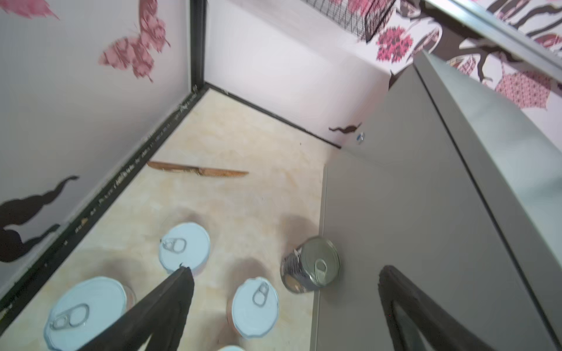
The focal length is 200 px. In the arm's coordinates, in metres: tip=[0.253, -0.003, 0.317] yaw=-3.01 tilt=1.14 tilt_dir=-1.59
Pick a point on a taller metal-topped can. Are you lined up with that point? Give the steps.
Taller metal-topped can: at (313, 265)
Where the gripper would land if lowered vertically: (221, 314)
Error right in the image: about 0.128 m
Error up in the image: about 0.059 m
Image right, in the arm's axes = (cos(yaw), sin(yaw)) = (cos(-3.01), sin(-3.01)) = (-0.991, -0.131)
Image up, in the arm's axes = (-sin(yaw), cos(yaw)) = (0.131, -0.991)
Move = error right * image right + error up * image up = 0.128 * (-0.991, -0.131) + 0.059 * (0.131, -0.991) = (-0.119, -0.075) m
Target = tip + move = (0.253, -0.003) + (-0.119, -0.075) = (0.134, -0.078) m
Length of the move = sqrt((-0.119)^2 + (-0.075)^2) = 0.141 m
Lined up (within 0.02 m)? 0.141 >= 0.02, so no
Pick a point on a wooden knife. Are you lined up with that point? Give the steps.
Wooden knife: at (198, 172)
Where the gripper would land if lowered vertically: (221, 314)
Error right in the image: about -0.098 m
Error up in the image: about 0.251 m
Image right, in the arm's axes = (cos(yaw), sin(yaw)) = (cos(-3.01), sin(-3.01)) = (-0.991, -0.131)
Image up, in the arm's axes = (-sin(yaw), cos(yaw)) = (0.131, -0.991)
Move = error right * image right + error up * image up = -0.098 * (-0.991, -0.131) + 0.251 * (0.131, -0.991) = (0.130, -0.236) m
Target = tip + move = (0.253, -0.003) + (0.130, -0.236) = (0.383, -0.239) m
Length of the move = sqrt(0.130^2 + (-0.236)^2) = 0.269 m
Lined up (within 0.02 m)? 0.269 >= 0.02, so no
